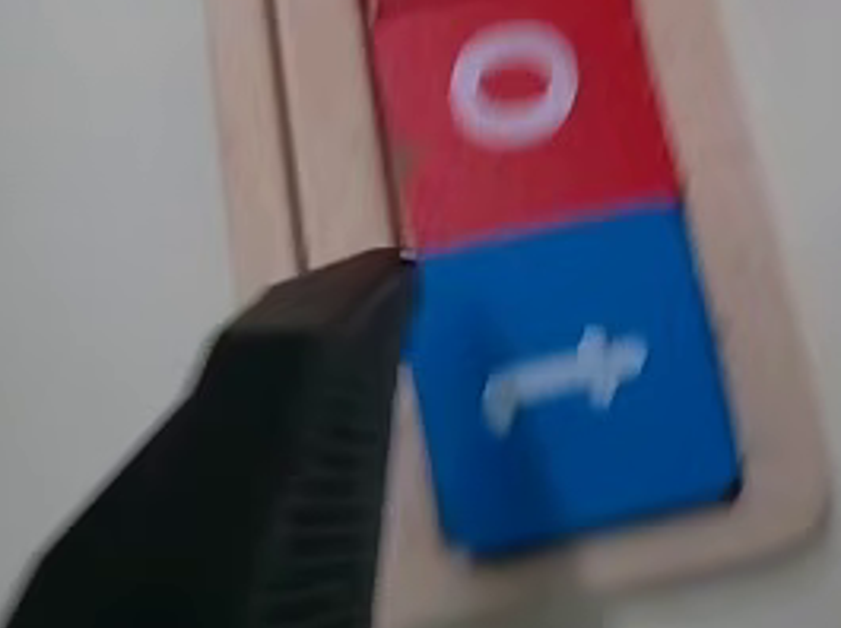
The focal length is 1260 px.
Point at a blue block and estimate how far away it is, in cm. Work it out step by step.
Pixel: (563, 347)
Edges: (531, 232), (599, 528)
Span in pixels = √((599 - 531)² + (528 - 232)²) = 304 px
Physical span ≈ 3.1 cm
Depth = focal length · physical span / span in pixels = 1260 · 3.1 / 304 = 12.8 cm
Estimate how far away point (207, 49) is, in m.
0.146
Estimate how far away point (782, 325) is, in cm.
13.4
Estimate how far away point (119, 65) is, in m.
0.146
